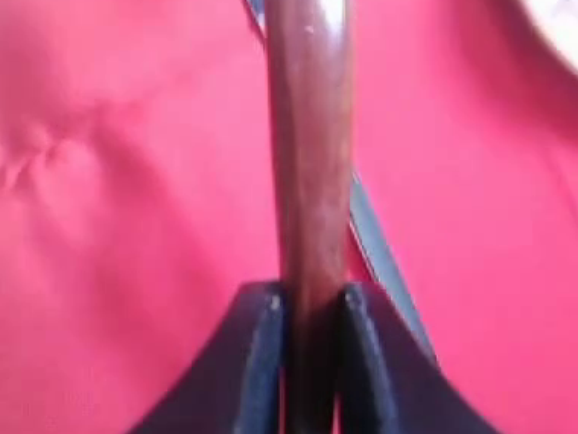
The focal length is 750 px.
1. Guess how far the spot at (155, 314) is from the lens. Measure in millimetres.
248 millimetres
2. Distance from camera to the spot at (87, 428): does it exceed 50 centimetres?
no
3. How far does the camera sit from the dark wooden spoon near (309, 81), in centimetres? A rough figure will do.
8 centimetres
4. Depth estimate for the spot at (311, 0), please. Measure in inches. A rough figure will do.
3 inches
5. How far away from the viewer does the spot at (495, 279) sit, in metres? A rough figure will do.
0.28 metres
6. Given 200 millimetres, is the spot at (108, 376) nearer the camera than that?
no
